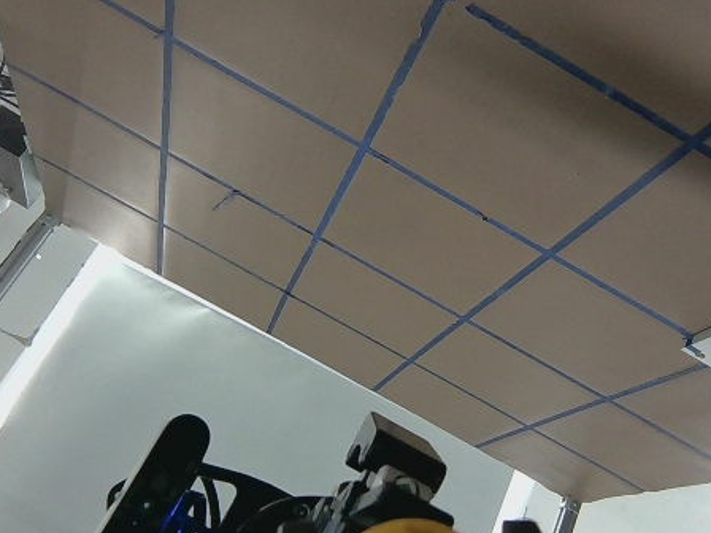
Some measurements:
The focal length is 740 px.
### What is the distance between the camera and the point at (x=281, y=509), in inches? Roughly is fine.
12 inches.

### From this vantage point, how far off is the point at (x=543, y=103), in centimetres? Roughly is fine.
65 centimetres.

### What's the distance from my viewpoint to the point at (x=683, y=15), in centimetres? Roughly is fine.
53 centimetres.

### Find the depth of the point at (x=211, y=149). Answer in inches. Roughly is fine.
38 inches.

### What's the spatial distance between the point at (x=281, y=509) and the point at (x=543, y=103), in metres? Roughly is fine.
0.47 metres.

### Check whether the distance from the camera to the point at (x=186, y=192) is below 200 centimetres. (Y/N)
Y.

